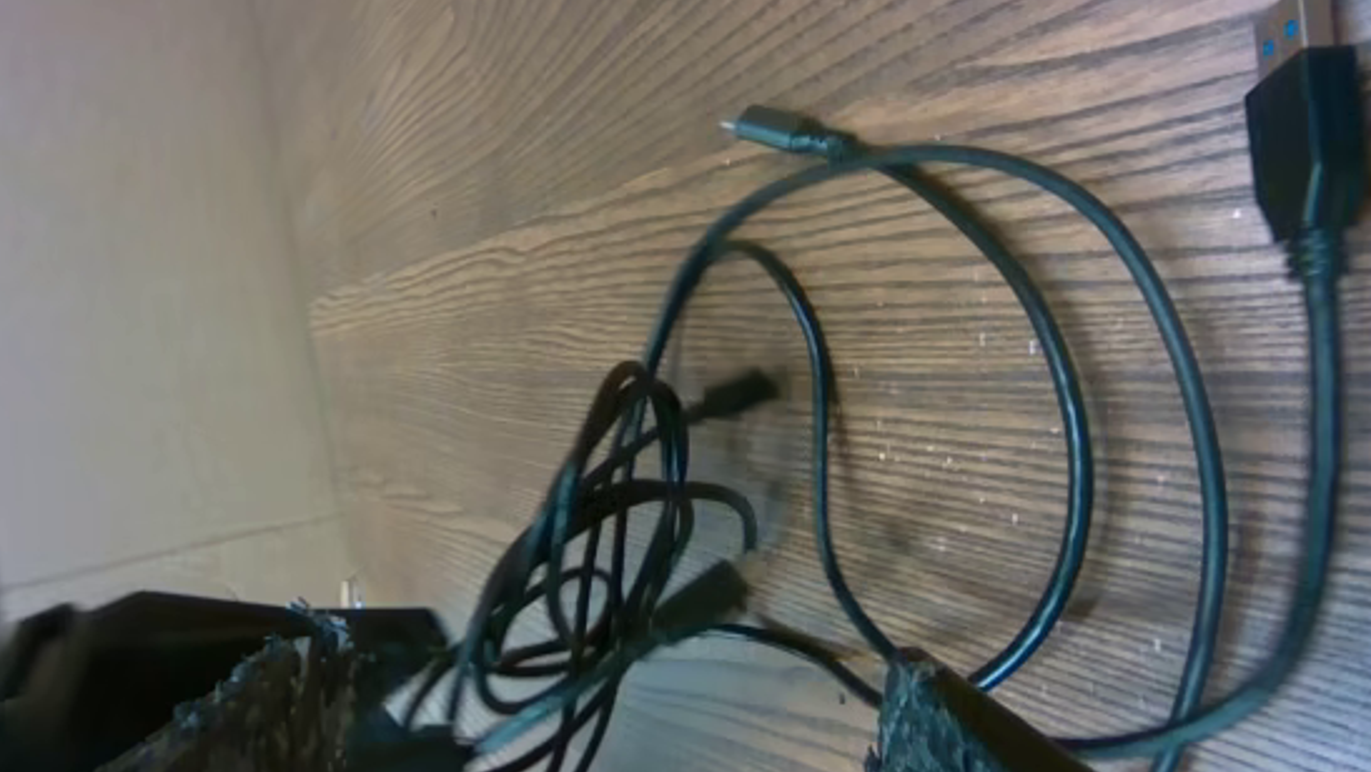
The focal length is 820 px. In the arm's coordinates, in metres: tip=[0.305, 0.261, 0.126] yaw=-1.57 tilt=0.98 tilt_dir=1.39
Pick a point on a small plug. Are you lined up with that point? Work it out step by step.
Small plug: pixel (780, 129)
Where the gripper would land if lowered straight down: (1163, 454)
Offset right in the image ≈ -0.114 m
Offset up in the image ≈ 0.067 m
Image right, in the arm's axes = (cos(yaw), sin(yaw)) = (cos(-1.57), sin(-1.57)) = (0.001, -1.000)
Image up, in the arm's axes = (-sin(yaw), cos(yaw)) = (1.000, 0.001)
Move = offset right × image right + offset up × image up = -0.114 × (0.001, -1.000) + 0.067 × (1.000, 0.001) = (0.067, 0.114) m
New position = tip + move = (0.305, 0.261) + (0.067, 0.114) = (0.372, 0.375) m
Length of the move = √(0.067² + 0.114²) = 0.132 m
Lined up (within 0.02 m)? 0.132 ≥ 0.02, so no
